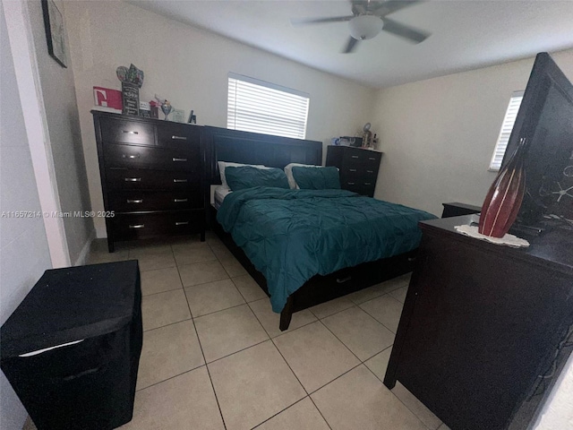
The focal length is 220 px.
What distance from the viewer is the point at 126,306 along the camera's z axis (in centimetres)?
83

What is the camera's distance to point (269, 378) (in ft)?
3.80

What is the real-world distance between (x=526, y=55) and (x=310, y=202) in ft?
9.47

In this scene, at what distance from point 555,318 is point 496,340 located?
0.61ft

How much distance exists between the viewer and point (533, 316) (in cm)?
70

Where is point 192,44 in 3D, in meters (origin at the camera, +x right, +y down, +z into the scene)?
(-1.08, -1.97, 2.53)

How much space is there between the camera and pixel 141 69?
236cm

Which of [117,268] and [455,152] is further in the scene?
[455,152]

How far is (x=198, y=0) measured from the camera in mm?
2000

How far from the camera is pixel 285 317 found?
1436 millimetres

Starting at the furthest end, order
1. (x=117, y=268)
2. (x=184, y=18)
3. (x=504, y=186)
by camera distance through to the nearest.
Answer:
(x=184, y=18)
(x=117, y=268)
(x=504, y=186)

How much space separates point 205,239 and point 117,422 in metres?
2.01

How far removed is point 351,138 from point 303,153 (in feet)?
3.15

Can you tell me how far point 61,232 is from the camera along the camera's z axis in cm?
123

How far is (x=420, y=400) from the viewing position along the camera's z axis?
1.03 meters

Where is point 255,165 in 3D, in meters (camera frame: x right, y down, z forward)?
(-0.42, -0.68, 3.01)

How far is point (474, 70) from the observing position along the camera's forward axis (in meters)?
2.84

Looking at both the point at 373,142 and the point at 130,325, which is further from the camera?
the point at 373,142

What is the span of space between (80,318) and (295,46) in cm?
317

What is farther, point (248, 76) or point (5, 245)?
point (248, 76)

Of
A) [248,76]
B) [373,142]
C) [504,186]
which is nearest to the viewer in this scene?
[504,186]

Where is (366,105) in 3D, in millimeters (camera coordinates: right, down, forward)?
(1490, -2040, 4070)

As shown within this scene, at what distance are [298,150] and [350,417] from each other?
310cm
